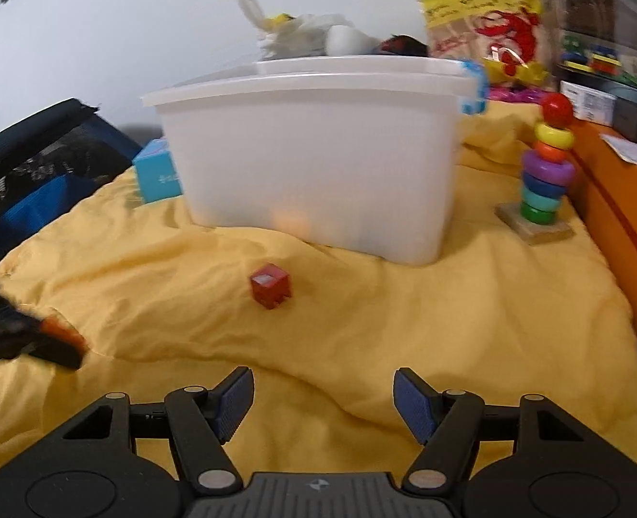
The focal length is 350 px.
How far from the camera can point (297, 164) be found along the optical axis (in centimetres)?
25.7

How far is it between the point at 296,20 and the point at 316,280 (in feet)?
1.94

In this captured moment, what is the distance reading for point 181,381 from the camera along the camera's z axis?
19.3 cm

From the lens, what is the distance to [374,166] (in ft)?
0.76

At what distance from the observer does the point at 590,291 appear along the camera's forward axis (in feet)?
0.68

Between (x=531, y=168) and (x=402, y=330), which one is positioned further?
(x=531, y=168)

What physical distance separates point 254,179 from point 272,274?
3.50 inches

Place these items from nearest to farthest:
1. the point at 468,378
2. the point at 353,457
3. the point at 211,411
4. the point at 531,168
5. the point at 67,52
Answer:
the point at 211,411 → the point at 353,457 → the point at 468,378 → the point at 531,168 → the point at 67,52

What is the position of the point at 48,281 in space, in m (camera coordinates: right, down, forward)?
(-0.265, 0.016, 0.278)

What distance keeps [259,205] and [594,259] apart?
292 millimetres

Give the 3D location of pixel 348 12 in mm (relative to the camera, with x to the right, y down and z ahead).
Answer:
(63, -539, 647)

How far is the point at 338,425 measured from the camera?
6.34 inches

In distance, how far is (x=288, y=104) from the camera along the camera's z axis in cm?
22.7

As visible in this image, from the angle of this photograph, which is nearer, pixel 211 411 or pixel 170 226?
pixel 211 411

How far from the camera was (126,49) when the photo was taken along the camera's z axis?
80.3 cm

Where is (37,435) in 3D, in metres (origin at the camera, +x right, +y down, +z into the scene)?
(-0.179, 0.106, 0.154)

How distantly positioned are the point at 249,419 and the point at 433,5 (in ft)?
2.44

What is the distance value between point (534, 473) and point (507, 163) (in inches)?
15.55

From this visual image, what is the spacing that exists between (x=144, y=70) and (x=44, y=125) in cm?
42.2

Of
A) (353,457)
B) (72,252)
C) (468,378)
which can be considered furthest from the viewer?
(72,252)

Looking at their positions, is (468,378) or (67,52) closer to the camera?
(468,378)

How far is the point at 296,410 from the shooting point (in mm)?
171

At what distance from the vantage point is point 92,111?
683mm
